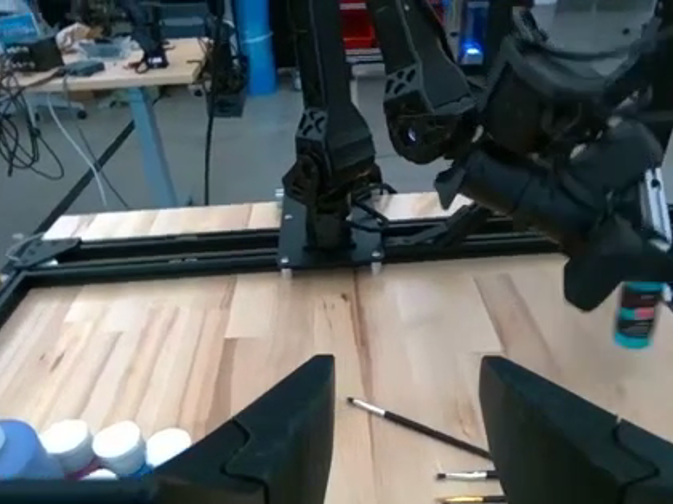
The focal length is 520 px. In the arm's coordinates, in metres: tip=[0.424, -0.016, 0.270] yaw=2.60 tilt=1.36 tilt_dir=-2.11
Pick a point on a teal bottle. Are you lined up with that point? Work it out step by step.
Teal bottle: pixel (636, 314)
Going straight down, the gripper lands: below the image
Offset right in the image ≈ 0.220 m
Offset up in the image ≈ 0.288 m
Image right, in the arm's axes = (cos(yaw), sin(yaw)) = (cos(2.60), sin(2.60)) = (-0.857, 0.516)
Image up, in the arm's axes = (-sin(yaw), cos(yaw)) = (-0.516, -0.857)
Move = offset right × image right + offset up × image up = 0.220 × (-0.857, 0.516) + 0.288 × (-0.516, -0.857) = (-0.337, -0.133) m
New position = tip + move = (0.424, -0.016) + (-0.337, -0.133) = (0.087, -0.149) m
Length of the move = √((-0.337)² + (-0.133)²) = 0.362 m
Lined up (within 0.02 m)? 0.362 ≥ 0.02, so no
